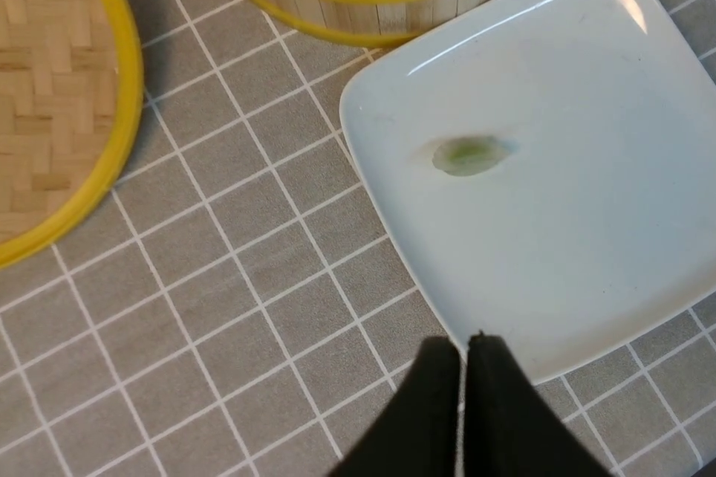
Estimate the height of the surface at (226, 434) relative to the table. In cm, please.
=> approximately 0.0 centimetres
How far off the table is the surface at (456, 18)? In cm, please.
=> approximately 2.2 centimetres
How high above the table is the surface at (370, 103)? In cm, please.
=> approximately 1.7 centimetres
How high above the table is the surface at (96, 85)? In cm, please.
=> approximately 2.2 centimetres
